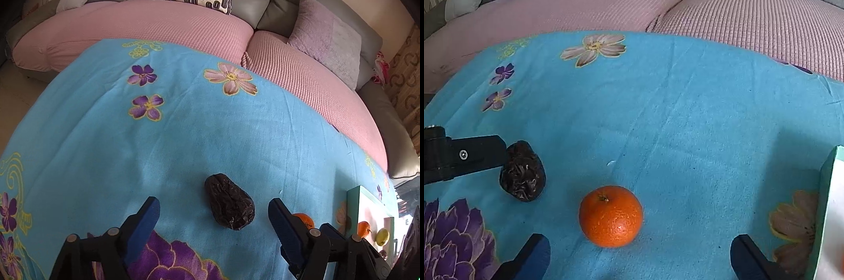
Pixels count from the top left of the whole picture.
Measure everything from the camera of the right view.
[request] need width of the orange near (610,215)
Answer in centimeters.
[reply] 3.8 centimeters
